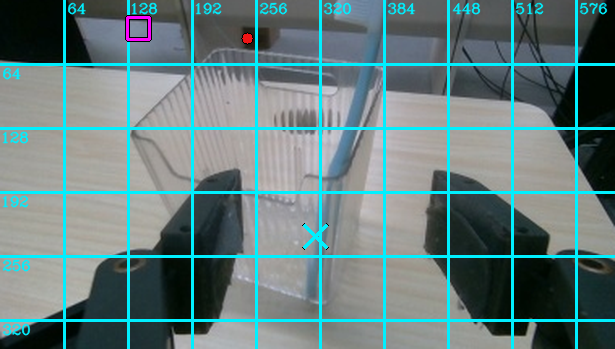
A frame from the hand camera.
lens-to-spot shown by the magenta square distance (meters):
2.53
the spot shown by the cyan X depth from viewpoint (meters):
0.17
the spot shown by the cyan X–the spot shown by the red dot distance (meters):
2.17
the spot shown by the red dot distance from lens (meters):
2.12
